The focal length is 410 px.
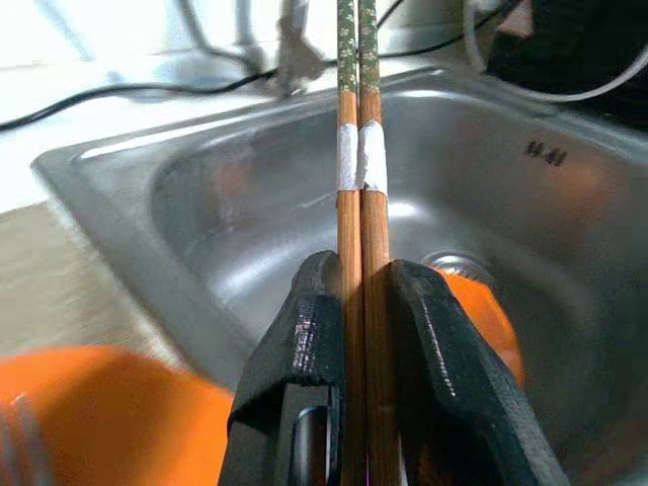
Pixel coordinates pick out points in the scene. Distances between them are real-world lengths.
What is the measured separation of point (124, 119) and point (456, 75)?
1.474ft

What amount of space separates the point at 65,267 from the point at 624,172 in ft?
1.758

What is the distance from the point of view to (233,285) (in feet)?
1.424

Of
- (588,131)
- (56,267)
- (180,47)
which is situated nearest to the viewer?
(56,267)

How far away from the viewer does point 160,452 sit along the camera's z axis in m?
0.142

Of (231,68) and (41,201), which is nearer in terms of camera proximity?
(41,201)

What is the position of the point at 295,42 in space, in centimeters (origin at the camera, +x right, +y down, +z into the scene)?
(-3.4, -19.4, 38.4)

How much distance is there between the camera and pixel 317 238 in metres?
0.520

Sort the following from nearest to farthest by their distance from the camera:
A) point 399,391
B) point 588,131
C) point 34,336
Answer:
point 399,391 → point 34,336 → point 588,131

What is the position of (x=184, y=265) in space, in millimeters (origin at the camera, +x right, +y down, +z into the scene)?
(-86, 11, 240)

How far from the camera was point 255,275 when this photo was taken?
1.495ft

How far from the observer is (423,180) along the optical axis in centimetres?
60.1

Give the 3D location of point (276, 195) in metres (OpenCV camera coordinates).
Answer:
(-0.059, -0.055, 0.448)

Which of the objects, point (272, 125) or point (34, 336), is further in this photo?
point (272, 125)

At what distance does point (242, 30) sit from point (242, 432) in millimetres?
474

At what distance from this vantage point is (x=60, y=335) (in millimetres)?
187

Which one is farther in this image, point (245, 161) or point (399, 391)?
point (245, 161)

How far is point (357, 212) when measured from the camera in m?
0.112

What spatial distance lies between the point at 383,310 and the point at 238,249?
14.30 inches

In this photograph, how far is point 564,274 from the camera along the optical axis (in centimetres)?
51.9

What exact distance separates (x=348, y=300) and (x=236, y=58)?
43.1 cm

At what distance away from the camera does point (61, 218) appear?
250mm

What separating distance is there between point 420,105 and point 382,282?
49.0cm
